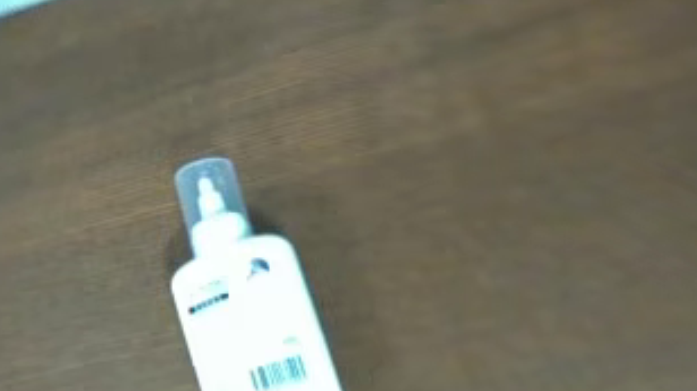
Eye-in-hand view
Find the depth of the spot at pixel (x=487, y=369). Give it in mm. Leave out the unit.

337

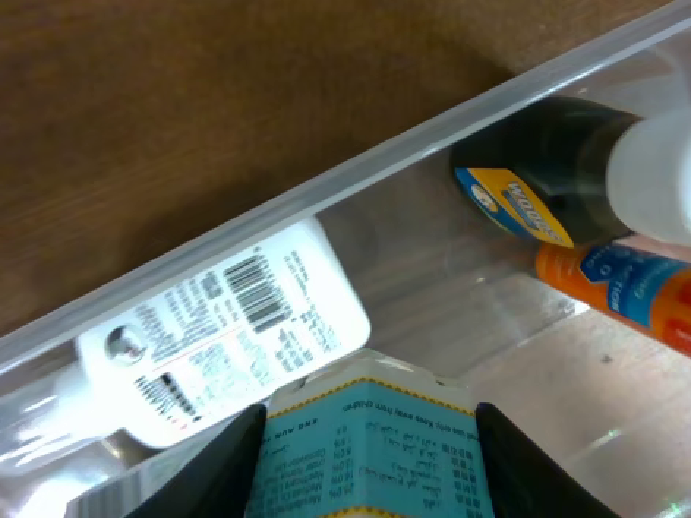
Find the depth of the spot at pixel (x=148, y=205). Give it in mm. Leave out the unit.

193

